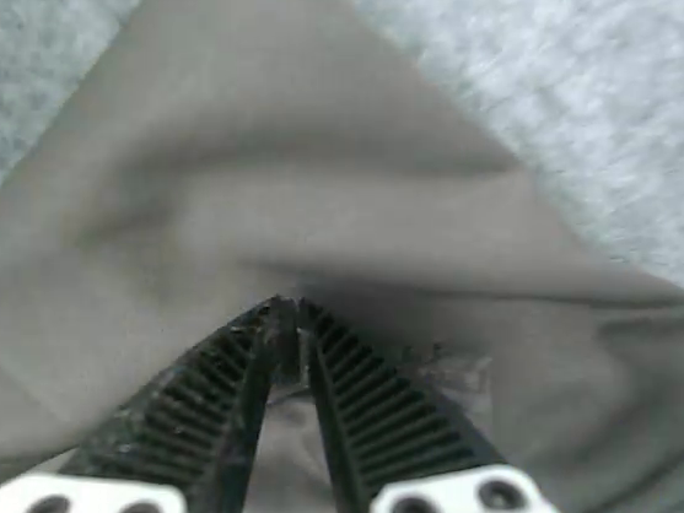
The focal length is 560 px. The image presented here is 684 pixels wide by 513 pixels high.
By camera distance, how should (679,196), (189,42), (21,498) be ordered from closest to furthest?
1. (21,498)
2. (189,42)
3. (679,196)

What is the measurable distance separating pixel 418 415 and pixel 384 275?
37 mm

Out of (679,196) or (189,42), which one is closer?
(189,42)

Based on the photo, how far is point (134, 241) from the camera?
0.127m

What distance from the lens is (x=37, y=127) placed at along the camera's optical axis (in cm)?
12.0

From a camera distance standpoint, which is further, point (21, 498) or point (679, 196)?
point (679, 196)

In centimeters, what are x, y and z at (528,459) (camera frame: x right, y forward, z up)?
(4.7, 14.4, -5.1)

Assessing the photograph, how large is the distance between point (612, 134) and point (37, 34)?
12.4 cm

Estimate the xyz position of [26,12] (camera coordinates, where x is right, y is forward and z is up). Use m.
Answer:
(-0.064, 0.110, 0.049)

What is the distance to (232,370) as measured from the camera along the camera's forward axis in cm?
10.6

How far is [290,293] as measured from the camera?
0.130m

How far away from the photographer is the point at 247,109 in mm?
113

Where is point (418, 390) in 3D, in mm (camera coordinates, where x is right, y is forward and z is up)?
(13, 100, -24)

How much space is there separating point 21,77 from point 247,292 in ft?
0.218

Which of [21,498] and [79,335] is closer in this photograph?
[21,498]

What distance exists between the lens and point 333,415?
0.099 m

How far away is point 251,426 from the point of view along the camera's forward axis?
0.348 feet

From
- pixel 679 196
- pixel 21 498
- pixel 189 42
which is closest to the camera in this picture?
pixel 21 498

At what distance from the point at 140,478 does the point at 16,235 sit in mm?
72

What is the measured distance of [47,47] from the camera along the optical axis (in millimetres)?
113

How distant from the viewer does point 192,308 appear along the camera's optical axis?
0.133 metres

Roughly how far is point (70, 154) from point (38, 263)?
2.8 cm

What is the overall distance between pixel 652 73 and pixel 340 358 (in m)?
0.089
